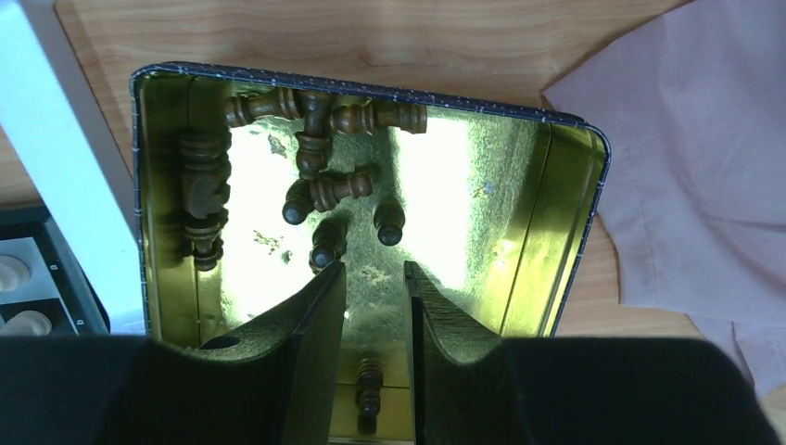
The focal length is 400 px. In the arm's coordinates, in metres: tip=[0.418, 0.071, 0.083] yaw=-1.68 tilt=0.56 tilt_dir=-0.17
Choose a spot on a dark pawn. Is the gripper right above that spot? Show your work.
Dark pawn: at (388, 213)
Spot straight below the gripper: (373, 234)
Offset right in the picture ≈ 0.007 m
Offset up in the picture ≈ 0.009 m
Picture right, in the arm's axes = (cos(yaw), sin(yaw)) = (cos(-1.68), sin(-1.68)) = (-0.109, -0.994)
Picture up, in the arm's axes = (-sin(yaw), cos(yaw)) = (0.994, -0.109)
Move = offset right × picture right + offset up × picture up = 0.007 × (-0.109, -0.994) + 0.009 × (0.994, -0.109) = (0.008, -0.008) m
Target = tip + move = (0.418, 0.071) + (0.008, -0.008) = (0.426, 0.063) m
Distance to move = √(0.008² + (-0.008)²) = 0.011 m
Lined up (within 0.02 m)? 0.011 < 0.02, so yes
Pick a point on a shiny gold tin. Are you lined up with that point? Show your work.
Shiny gold tin: at (492, 180)
Spot straight below the gripper: (373, 234)
Offset right in the picture ≈ 0.059 m
Offset up in the picture ≈ 0.024 m
Picture right, in the arm's axes = (cos(yaw), sin(yaw)) = (cos(-1.68), sin(-1.68)) = (-0.109, -0.994)
Picture up, in the arm's axes = (-sin(yaw), cos(yaw)) = (0.994, -0.109)
Move = offset right × picture right + offset up × picture up = 0.059 × (-0.109, -0.994) + 0.024 × (0.994, -0.109) = (0.017, -0.061) m
Target = tip + move = (0.418, 0.071) + (0.017, -0.061) = (0.435, 0.010) m
Distance to move = √(0.017² + (-0.061)²) = 0.063 m
Lined up (within 0.02 m)? 0.063 ≥ 0.02, so no
